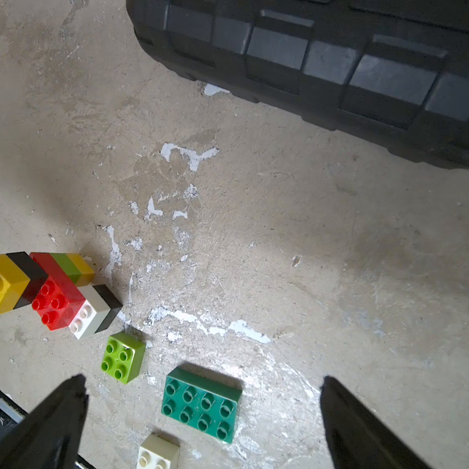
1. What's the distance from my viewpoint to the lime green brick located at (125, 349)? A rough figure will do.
Approximately 25 centimeters.
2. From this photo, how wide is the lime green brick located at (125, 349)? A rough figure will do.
I'd estimate 4 centimeters.
